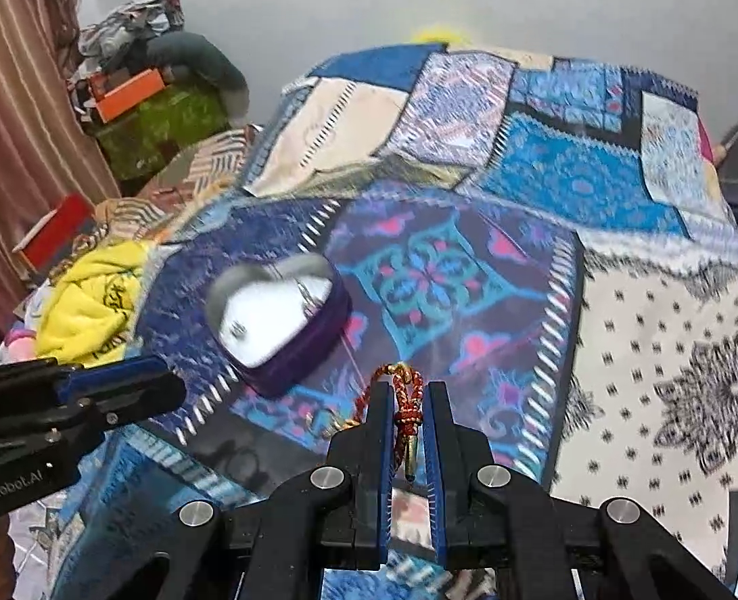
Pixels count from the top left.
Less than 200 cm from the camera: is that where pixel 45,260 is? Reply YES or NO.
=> YES.
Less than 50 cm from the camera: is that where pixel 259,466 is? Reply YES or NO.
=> YES.
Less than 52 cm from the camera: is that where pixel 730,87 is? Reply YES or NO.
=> NO.
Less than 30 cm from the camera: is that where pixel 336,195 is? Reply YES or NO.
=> NO.
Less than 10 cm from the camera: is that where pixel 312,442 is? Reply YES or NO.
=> NO.
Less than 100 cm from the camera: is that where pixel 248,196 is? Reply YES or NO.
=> YES.
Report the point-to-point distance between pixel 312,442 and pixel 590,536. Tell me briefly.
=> About 19.7 cm apart.
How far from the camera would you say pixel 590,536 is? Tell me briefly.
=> Approximately 6.0 cm.
